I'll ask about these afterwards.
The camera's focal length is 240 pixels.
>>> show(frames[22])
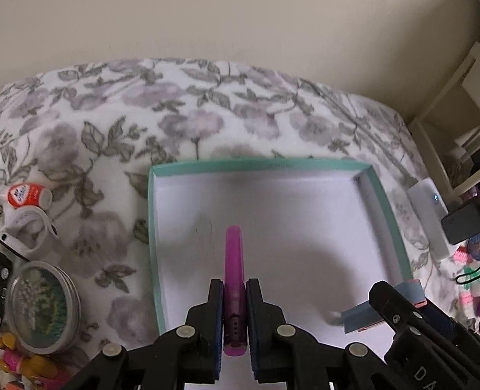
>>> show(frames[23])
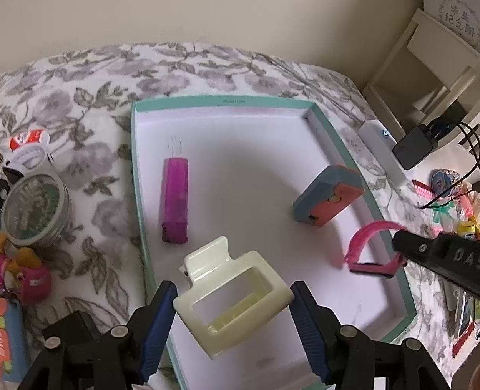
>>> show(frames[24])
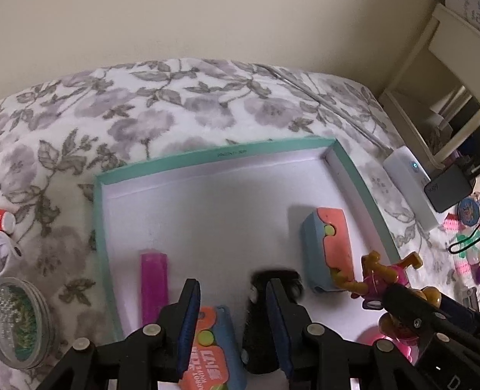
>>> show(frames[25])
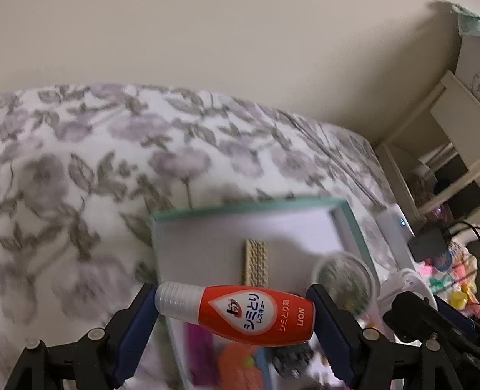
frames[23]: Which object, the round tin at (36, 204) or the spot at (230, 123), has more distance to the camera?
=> The spot at (230, 123).
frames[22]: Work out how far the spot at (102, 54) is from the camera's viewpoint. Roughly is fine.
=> 28 cm.
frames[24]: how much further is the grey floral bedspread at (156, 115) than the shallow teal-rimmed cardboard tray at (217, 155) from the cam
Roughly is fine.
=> 4 cm.
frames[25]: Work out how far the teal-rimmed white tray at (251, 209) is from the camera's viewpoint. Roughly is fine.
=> 23 cm.
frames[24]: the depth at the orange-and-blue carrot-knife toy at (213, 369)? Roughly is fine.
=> 11 cm.
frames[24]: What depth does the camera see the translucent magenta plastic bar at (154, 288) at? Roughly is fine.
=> 14 cm.
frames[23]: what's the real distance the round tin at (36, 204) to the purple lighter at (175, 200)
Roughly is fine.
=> 12 cm.
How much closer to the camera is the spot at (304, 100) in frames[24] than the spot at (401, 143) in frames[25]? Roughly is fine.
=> 20 cm.
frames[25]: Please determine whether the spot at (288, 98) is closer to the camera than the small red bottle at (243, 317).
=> No.
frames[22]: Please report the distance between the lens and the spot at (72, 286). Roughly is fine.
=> 12 cm.
